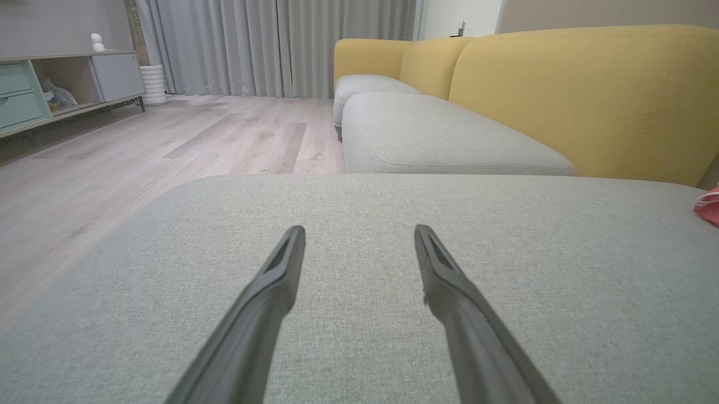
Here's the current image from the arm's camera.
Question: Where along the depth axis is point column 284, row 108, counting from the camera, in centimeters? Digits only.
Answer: 275.6

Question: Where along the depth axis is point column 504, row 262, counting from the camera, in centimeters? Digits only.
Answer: 25.9

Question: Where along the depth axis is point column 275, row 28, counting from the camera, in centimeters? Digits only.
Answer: 305.7

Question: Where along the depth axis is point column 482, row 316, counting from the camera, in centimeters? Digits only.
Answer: 6.6

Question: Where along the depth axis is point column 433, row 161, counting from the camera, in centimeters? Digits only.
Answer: 63.2

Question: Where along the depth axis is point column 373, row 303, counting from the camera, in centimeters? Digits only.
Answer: 21.8

